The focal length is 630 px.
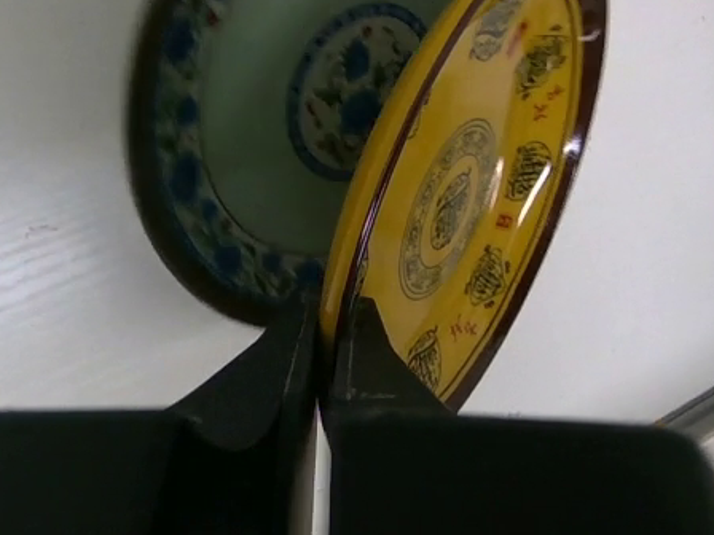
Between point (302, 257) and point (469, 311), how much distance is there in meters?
0.060

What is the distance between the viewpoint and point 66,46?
0.151 m

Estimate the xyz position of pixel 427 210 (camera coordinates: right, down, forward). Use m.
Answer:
(0.020, -0.016, 0.180)

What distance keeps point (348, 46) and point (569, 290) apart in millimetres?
169

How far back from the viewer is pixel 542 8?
17.4 cm

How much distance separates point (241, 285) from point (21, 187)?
0.224 ft

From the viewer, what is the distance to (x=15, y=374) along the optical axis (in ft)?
0.621

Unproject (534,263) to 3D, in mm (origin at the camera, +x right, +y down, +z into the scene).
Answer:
(63, -2, 222)

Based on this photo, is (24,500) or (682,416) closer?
(24,500)

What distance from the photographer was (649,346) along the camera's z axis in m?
0.350

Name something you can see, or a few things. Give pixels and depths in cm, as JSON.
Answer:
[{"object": "yellow plate", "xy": [475, 169], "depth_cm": 19.4}, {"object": "teal-blue plate", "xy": [276, 58], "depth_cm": 17.1}]

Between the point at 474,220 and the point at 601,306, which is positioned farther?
the point at 601,306

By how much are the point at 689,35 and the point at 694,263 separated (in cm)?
13.2

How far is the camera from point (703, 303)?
354mm

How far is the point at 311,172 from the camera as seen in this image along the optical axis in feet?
0.633

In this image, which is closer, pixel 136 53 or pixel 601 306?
pixel 136 53

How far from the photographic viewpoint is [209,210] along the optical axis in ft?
0.604

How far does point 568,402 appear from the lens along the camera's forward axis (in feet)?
1.118
